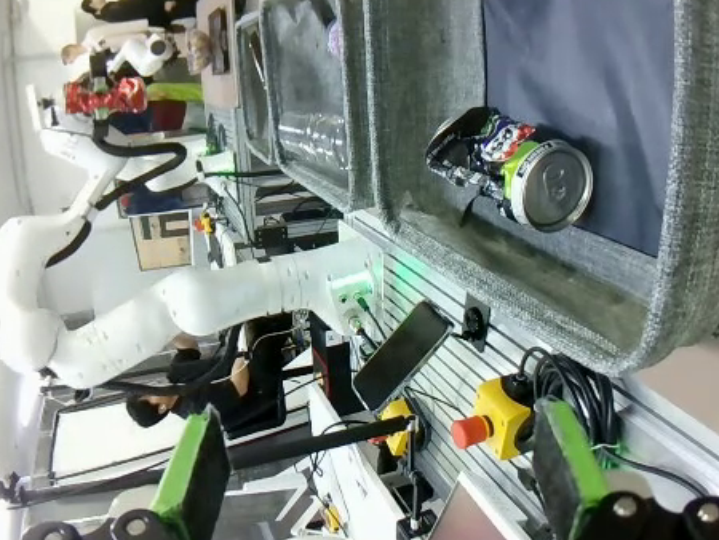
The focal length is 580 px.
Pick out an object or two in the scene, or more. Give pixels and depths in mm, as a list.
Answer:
- dark can (512, 168): 339 mm

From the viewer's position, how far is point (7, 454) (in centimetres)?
319.6

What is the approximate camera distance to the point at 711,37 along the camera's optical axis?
0.568 ft

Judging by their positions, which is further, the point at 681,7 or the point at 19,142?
the point at 19,142

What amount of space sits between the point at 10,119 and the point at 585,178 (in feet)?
18.750

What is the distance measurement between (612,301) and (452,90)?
22.3cm

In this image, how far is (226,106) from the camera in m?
2.453

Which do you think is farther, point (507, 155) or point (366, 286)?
point (366, 286)

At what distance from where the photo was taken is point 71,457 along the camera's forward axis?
3.568 metres

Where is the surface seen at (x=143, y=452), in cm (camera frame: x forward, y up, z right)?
(368.8, -126.6, -150.1)

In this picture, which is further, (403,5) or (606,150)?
(403,5)

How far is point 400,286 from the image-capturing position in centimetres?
101.7

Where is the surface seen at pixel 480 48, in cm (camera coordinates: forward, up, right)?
(42.2, 17.2, 9.4)

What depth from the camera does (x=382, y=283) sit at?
1080 mm

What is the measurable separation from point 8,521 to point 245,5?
3.195 m

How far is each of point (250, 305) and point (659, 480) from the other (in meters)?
0.749

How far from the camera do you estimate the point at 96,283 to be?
5.456 m

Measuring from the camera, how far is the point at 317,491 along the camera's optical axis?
4.726 ft
